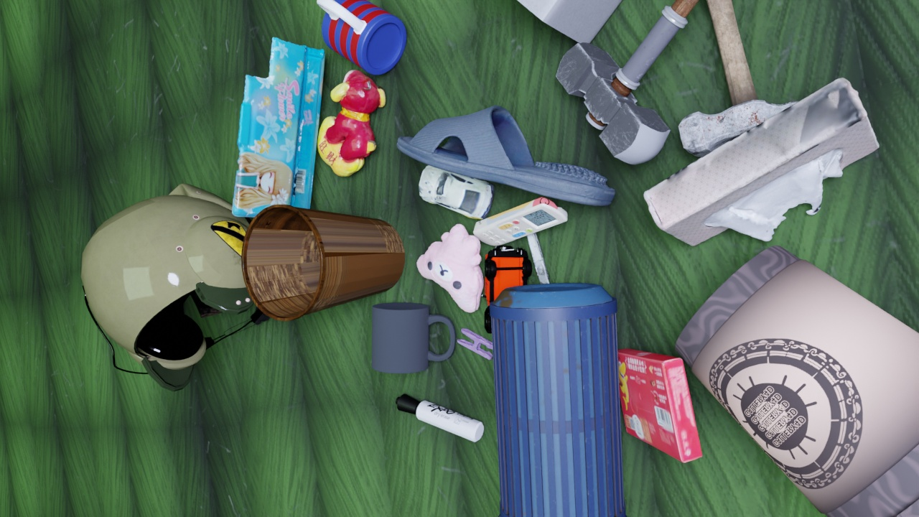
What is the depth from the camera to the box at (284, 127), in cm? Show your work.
Edge pixels: (273, 37), (255, 215)
True span parallel to the image plane ≈ 23.5 cm
Apparent span = √((273 - 255)² + (215 - 37)²) = 179 px
Focal length ≈ 660 px
Distance from the camera = focal length × true span / apparent span = 660 × 23.5 / 179 = 86.6 cm
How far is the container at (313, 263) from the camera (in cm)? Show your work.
Edge pixels: (242, 262), (405, 262)
True span parallel to the image plane ≈ 20.1 cm
Apparent span = 405 - 242 = 163 px
Distance from the camera = focal length × true span / apparent span = 660 × 20.1 / 163 = 81.4 cm
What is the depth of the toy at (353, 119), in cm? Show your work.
Edge pixels: (366, 74), (335, 174)
True span parallel to the image plane ≈ 13.6 cm
Apparent span = √((366 - 335)² + (174 - 74)²) = 105 px
Distance from the camera = focal length × true span / apparent span = 660 × 13.6 / 105 = 85.5 cm
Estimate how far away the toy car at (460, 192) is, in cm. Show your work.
Edge pixels: (418, 182), (491, 203)
True span parallel to the image plane ≈ 9.1 cm
Apparent span = √((491 - 418)² + (203 - 182)²) = 76 px
Distance from the camera = focal length × true span / apparent span = 660 × 9.1 / 76 = 79.0 cm
